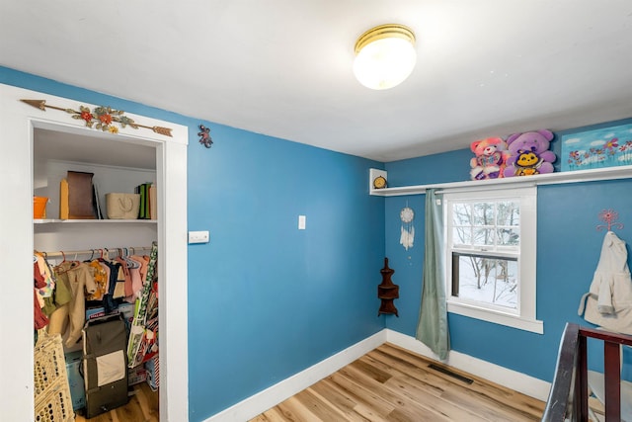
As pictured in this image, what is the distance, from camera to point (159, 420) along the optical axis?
2.01 m

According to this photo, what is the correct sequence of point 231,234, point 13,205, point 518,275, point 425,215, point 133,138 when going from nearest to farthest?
point 13,205, point 133,138, point 231,234, point 518,275, point 425,215

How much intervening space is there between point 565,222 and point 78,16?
126 inches

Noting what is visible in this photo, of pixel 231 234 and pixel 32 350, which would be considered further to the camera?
pixel 231 234

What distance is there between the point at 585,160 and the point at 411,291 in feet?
6.44

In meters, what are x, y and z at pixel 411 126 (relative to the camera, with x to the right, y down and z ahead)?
(0.74, -0.65, 2.11)

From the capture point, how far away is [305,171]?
101 inches

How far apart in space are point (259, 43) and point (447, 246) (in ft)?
8.85

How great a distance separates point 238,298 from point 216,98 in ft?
4.72

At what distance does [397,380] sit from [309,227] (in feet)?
5.54

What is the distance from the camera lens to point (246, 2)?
87 cm

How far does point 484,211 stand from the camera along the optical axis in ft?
8.88

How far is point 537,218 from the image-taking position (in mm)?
2330

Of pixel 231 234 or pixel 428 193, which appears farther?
pixel 428 193

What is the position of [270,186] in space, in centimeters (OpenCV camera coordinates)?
(-39, -21, 229)

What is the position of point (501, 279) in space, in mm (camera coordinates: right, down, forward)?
(1789, 658, 2615)

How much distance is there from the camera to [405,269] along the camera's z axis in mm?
3229

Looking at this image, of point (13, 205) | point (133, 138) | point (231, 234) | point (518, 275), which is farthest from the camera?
point (518, 275)

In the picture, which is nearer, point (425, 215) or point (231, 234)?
point (231, 234)

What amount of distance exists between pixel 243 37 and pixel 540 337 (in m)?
3.09

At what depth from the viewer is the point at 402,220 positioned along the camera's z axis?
10.6 feet

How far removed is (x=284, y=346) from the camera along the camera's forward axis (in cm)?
240

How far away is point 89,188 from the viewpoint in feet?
8.50
